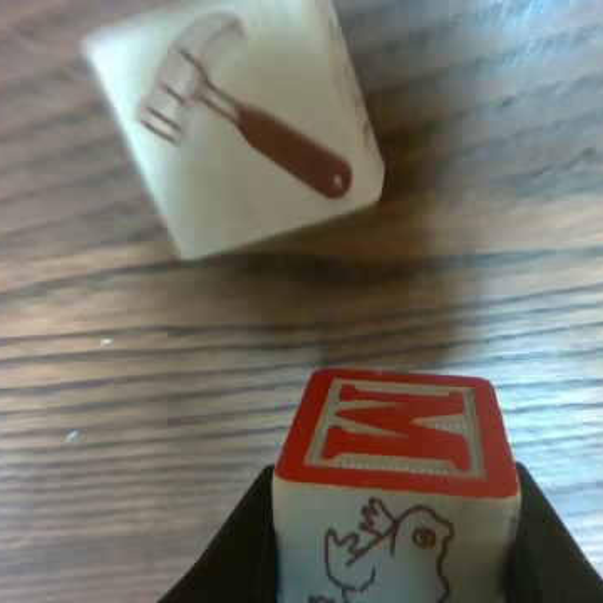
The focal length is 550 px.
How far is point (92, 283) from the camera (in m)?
0.11
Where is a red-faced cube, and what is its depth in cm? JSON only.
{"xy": [394, 478], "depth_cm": 6.8}
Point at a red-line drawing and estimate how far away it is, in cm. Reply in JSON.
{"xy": [409, 538], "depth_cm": 6.8}
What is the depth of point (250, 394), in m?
0.12
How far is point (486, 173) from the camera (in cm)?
10.0
